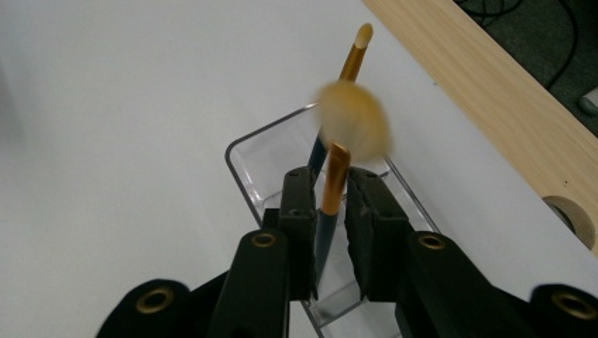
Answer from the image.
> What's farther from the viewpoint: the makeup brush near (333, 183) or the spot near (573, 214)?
spot near (573, 214)
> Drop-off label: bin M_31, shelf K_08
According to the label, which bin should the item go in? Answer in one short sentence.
The item should go in bin M_31.
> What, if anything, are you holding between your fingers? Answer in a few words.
A fluffy-headed brush
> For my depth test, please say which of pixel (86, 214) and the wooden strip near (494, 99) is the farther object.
wooden strip near (494, 99)
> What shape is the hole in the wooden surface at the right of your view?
Round
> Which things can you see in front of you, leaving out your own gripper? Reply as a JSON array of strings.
["fluffy brush", "small-tipped brush", "clear plastic tray", "white surface", "wooden surface with a hole", "dark floor", "dark cables"]
